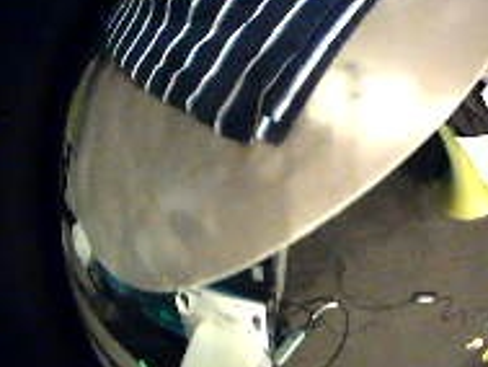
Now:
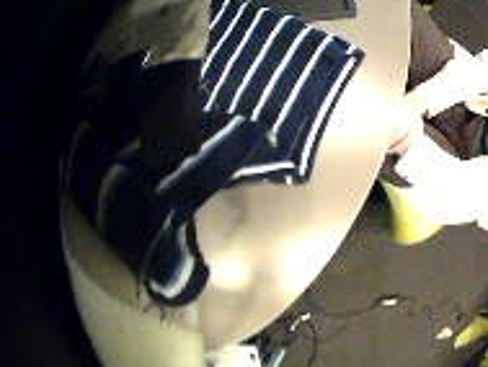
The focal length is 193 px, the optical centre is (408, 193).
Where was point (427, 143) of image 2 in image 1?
out of view
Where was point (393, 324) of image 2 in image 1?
[424, 325]
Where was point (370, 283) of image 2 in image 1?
[409, 275]
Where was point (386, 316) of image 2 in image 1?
[418, 315]
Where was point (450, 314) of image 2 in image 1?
[484, 322]
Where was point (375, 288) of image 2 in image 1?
[414, 282]
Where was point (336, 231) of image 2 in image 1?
[452, 87]
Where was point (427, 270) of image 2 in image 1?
[469, 268]
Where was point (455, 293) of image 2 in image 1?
out of view
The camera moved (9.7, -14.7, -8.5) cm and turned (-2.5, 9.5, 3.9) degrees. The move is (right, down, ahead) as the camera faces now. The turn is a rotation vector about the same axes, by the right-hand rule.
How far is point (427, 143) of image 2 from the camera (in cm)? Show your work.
Same point in image 1: out of view, so can't triangulate
Estimated depth ~ 38.8 cm
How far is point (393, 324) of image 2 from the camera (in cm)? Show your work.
Same point in image 1: (424, 325)
Lens distortion: too large to triangulate
Estimated depth ~ 138.2 cm
